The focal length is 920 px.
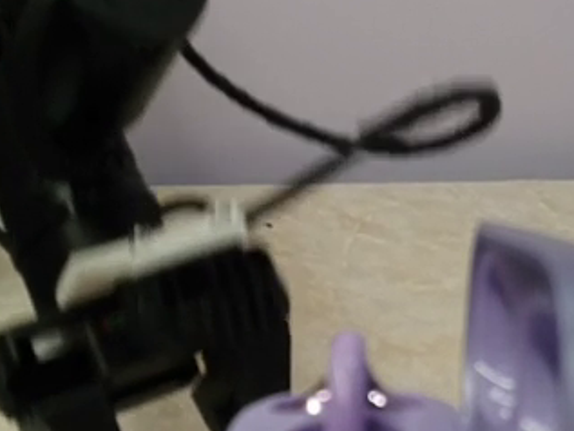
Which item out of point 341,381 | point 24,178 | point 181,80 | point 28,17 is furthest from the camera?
point 181,80

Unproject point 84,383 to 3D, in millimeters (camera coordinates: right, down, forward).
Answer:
(-66, 55, 298)

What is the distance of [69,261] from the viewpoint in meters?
0.315

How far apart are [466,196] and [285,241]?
0.678ft

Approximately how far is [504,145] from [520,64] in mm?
86

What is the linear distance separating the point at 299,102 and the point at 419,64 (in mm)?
121

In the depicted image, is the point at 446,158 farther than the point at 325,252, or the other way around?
the point at 446,158

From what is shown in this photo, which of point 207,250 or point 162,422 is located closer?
point 207,250

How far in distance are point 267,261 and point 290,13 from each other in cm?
59.8

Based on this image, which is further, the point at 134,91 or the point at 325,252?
the point at 325,252

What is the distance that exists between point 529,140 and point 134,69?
70.8 cm

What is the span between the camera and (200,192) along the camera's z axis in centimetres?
80.4

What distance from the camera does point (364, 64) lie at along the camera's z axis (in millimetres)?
853

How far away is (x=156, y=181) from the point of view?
844 mm

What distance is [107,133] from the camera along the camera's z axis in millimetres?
321

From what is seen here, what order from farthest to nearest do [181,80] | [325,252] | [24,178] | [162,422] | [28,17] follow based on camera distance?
[181,80]
[325,252]
[162,422]
[24,178]
[28,17]

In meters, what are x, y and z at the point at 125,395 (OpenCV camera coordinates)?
(-0.058, 0.065, 0.330)

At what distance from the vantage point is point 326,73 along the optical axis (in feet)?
2.778

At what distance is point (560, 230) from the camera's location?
2.553ft

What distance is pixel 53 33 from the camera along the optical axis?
0.289 metres

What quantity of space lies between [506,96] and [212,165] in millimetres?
302

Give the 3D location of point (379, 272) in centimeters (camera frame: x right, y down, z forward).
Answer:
(6.8, 4.2, 67.8)

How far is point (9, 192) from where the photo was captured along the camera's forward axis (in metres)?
0.335
